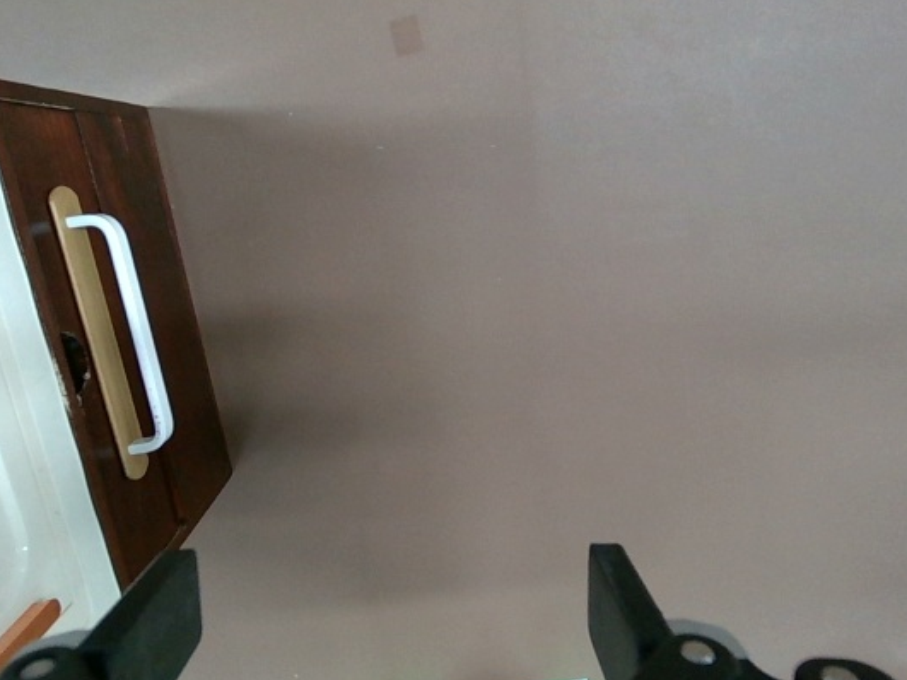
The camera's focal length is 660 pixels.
* **planar fingertip move to the small orange-brown handle @ (2, 646):** Left by 8.2in / down by 5.6in
* **gripper advance needed to reach the pale wood strip @ (96, 330):** 11.3in
* **the small orange-brown handle @ (2, 646) along-axis offset from the gripper tips:** 5.9in
* **the pale wood strip @ (96, 330) offset from gripper (L/R):** Left by 8.6in
